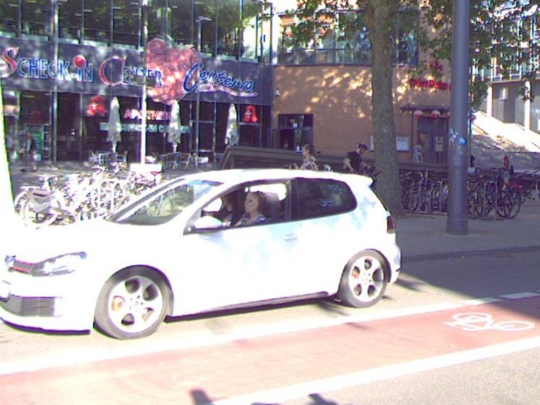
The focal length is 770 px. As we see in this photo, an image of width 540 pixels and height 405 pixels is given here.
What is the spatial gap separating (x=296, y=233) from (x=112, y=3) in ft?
149

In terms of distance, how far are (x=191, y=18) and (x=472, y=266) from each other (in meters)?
35.3

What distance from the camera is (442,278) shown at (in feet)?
32.8

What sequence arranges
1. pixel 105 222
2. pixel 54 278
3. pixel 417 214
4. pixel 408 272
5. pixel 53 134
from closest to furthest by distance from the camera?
pixel 54 278, pixel 105 222, pixel 408 272, pixel 417 214, pixel 53 134

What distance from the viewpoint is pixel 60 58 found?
1609 inches

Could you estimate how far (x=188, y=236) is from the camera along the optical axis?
730 cm

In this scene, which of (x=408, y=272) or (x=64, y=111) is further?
(x=64, y=111)

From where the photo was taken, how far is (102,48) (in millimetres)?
41878

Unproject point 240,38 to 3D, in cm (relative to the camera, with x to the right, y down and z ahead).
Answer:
(-166, -927, 4551)

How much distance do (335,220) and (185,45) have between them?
37.3 m

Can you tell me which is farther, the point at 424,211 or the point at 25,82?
the point at 25,82

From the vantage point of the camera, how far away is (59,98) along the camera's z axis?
40.8 metres

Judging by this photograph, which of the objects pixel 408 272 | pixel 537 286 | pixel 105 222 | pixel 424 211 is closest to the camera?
pixel 105 222

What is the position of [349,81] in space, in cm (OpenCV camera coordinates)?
(468, -684, 4460)

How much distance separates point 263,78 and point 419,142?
1010cm

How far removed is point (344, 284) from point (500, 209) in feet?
49.9

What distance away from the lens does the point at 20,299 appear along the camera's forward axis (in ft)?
23.5

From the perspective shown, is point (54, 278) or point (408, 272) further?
point (408, 272)

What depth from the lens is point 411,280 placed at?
995 centimetres

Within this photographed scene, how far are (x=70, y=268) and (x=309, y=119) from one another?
140 feet

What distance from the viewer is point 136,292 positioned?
23.0 feet

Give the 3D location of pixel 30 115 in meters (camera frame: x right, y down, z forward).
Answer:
(-11.69, -4.21, 40.41)

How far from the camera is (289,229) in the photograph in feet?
25.6
